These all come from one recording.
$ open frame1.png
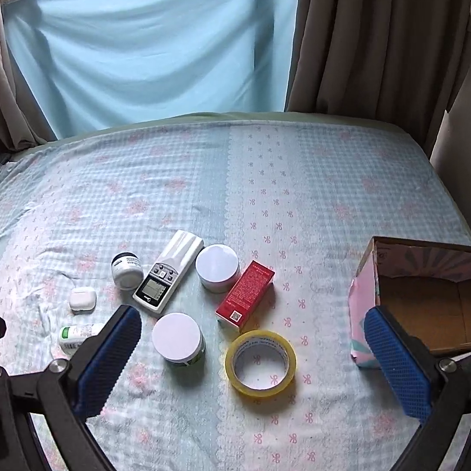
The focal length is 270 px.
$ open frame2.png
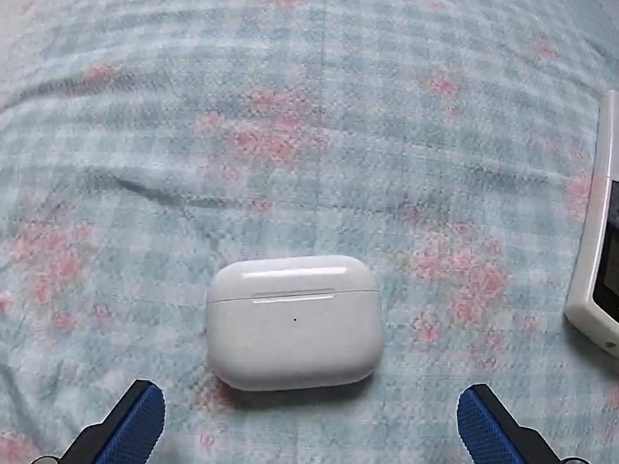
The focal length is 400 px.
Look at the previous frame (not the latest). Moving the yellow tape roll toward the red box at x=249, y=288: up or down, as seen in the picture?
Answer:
up
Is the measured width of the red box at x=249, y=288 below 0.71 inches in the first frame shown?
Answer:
No.
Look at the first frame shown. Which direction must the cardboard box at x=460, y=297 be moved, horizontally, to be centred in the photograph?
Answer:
left
